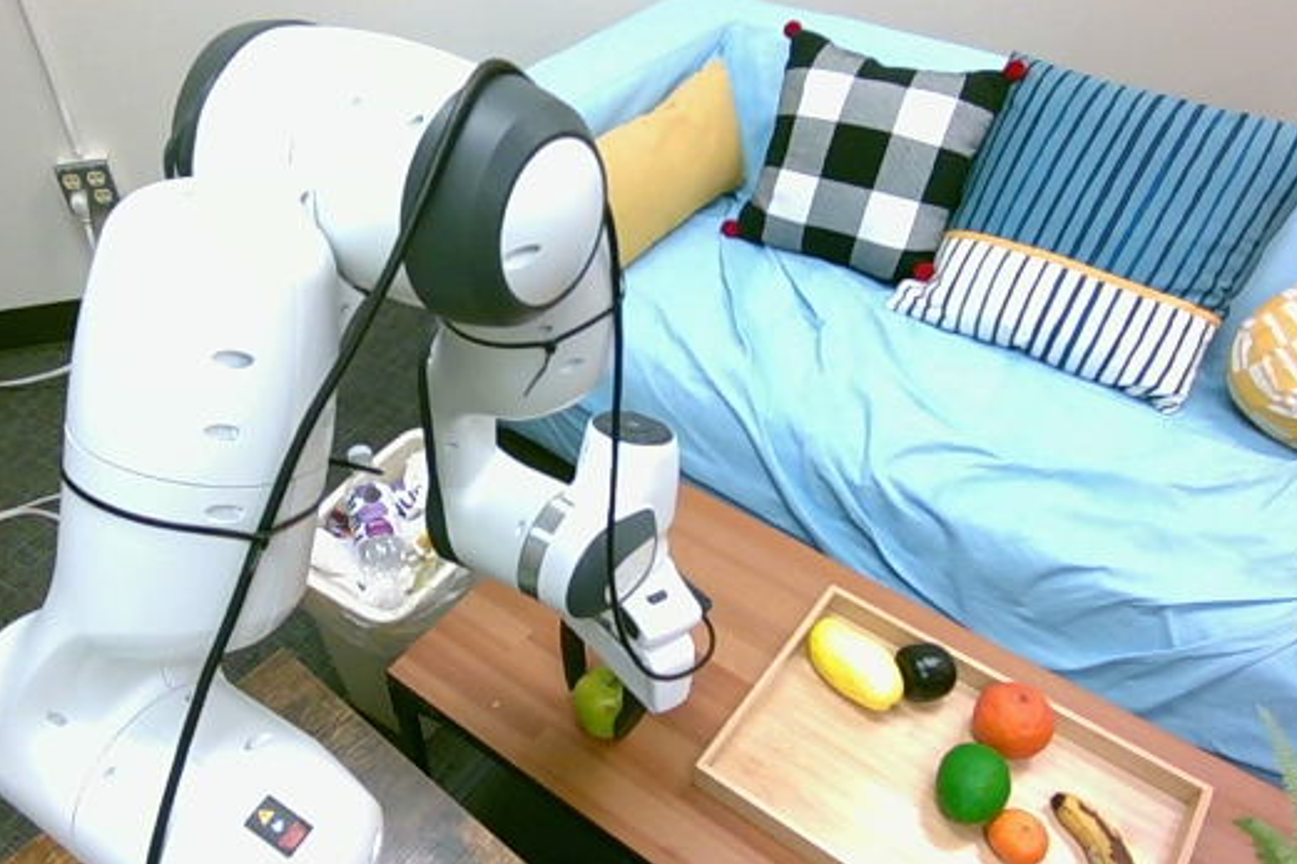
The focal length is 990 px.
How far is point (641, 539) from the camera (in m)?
0.760
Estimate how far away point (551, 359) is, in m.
0.567
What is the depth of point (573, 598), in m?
0.752
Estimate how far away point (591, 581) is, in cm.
74.2
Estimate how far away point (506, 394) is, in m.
0.601
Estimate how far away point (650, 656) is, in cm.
84.8
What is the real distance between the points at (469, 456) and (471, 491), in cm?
4.4
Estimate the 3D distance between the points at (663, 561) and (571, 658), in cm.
19.7
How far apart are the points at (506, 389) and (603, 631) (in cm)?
38.4
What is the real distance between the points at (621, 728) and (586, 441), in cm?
31.5
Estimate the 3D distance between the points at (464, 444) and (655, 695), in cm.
30.3
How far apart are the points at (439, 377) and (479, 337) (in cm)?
9.2
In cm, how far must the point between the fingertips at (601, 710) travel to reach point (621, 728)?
5.3
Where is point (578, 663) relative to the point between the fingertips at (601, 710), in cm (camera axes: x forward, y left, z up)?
0.4, 2.3, 4.8
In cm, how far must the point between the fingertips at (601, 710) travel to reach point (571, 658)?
6.2
